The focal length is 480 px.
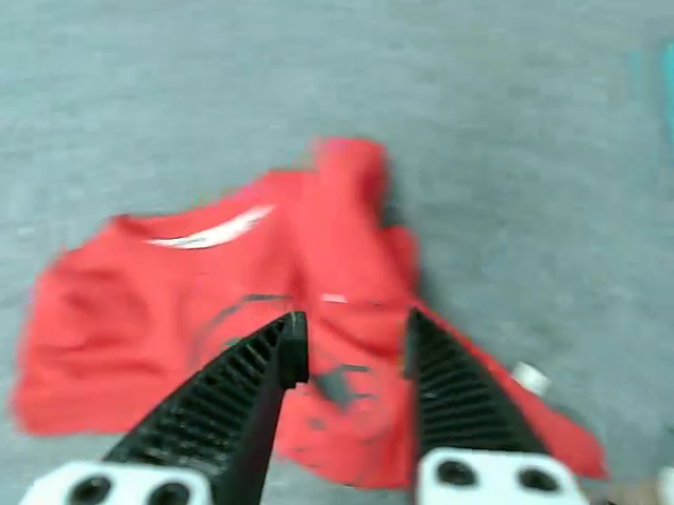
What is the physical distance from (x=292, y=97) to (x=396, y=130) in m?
0.08

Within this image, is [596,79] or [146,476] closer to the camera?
[146,476]

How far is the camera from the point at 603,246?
1.079 feet

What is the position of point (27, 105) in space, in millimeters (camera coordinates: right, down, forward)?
(-234, -113, 381)

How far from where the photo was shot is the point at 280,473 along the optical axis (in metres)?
0.31

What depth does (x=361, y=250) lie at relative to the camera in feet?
0.97

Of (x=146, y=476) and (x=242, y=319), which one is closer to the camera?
(x=146, y=476)

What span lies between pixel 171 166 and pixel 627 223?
1.077ft

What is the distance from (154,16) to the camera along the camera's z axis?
38.9 centimetres

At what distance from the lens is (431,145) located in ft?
1.15

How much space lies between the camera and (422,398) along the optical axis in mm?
96

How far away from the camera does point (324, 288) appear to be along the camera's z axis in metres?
0.30

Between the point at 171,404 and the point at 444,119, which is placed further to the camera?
the point at 444,119

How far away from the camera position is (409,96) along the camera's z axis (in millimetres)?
362

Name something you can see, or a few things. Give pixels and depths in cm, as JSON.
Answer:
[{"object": "red shirt", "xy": [212, 296], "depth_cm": 31.0}]

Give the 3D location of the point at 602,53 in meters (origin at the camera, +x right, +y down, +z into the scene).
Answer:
(0.211, -0.148, 0.362)

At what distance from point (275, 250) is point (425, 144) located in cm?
13.8

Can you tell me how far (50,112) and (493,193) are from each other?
0.34 meters
